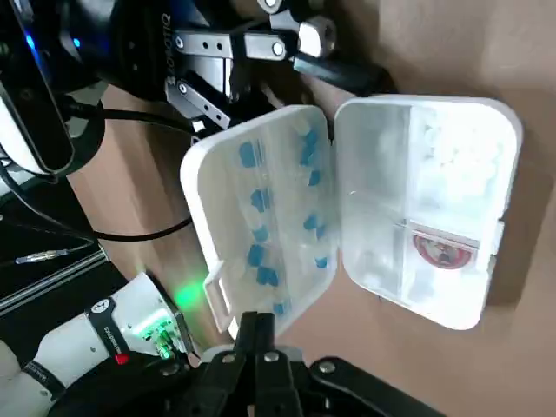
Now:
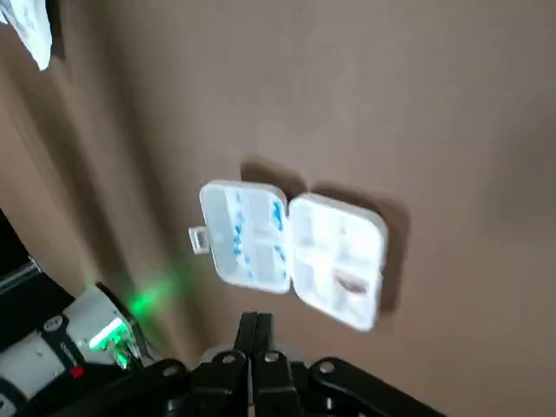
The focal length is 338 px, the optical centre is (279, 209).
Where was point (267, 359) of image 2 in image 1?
on the gripper
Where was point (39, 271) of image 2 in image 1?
[106, 259]
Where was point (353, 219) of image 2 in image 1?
[451, 117]
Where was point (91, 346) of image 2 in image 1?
[135, 333]
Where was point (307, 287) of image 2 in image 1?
[365, 264]
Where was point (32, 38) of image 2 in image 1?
out of view
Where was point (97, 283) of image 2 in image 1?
[146, 271]
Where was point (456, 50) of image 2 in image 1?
out of view
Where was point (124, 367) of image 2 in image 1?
[166, 360]
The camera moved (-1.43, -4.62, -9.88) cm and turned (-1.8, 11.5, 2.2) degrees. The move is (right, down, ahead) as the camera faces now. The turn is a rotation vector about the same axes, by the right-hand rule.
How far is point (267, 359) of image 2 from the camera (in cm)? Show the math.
Same point in image 1: it moves with the camera, so can't triangulate
Depth by eye ~ 10.8 cm
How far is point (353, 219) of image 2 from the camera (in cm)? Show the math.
Same point in image 1: (451, 117)
Lens distortion: small
With the camera's turn undone = (451, 117) rotated by (1.8, -11.5, -2.2) degrees = (370, 108)
Disparity in y = 108 - 219 = -111 px
Pixels from centre = 108 - 209 = -101 px
Depth = (focal length * move down - pixels from centre * move ahead) / disparity = (338 * (-4.62) - (-101) * (-9.88)) / (-111) = (-1561.56 - 997.88) / (-111) = -2559.44 / (-111) = 23.1 cm
